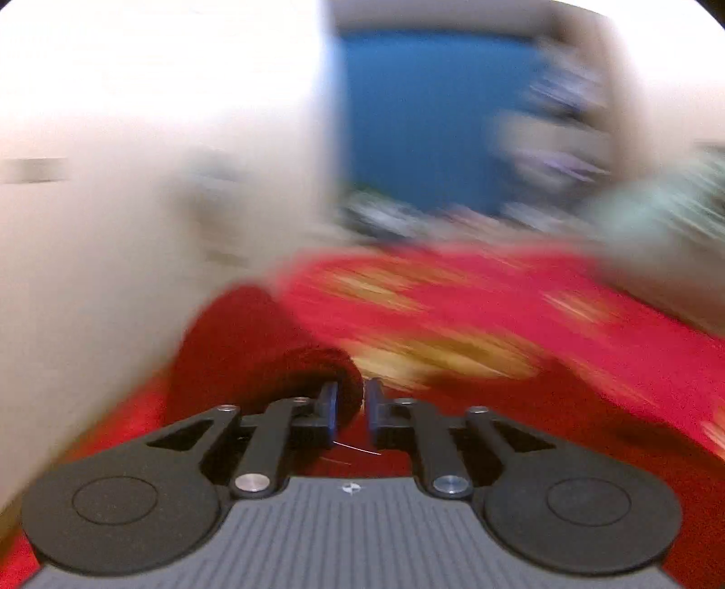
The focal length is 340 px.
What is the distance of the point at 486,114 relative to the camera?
7.196ft

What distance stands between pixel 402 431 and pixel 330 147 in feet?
8.105

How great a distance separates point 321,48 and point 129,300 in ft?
7.299

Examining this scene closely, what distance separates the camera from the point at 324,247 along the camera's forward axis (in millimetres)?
2071

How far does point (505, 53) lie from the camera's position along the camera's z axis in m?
1.971

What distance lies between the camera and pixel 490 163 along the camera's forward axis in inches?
91.36

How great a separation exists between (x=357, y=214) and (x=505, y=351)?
5.294 feet

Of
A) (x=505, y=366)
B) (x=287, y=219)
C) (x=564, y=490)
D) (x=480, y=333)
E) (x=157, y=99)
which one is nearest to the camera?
(x=564, y=490)

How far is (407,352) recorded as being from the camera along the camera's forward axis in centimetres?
59.5

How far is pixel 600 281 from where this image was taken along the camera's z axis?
0.878 meters

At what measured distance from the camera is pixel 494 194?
238.9 centimetres

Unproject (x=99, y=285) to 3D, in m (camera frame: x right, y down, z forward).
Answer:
(-1.075, -0.077, 1.135)

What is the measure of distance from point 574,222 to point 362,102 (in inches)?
70.48

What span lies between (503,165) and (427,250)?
1.470 m

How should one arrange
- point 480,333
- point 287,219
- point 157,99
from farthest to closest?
point 287,219, point 157,99, point 480,333

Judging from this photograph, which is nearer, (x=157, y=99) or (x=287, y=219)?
(x=157, y=99)

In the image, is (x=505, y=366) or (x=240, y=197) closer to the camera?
(x=505, y=366)

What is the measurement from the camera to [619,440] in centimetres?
27.7

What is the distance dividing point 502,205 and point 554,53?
1.410 metres

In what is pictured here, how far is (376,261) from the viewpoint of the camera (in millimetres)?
1334

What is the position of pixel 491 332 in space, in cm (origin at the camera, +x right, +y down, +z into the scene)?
(27.7, 5.9, 63.4)

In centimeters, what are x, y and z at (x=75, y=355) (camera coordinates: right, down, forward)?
(-108.7, 20.4, 98.1)

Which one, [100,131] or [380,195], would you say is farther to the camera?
[380,195]
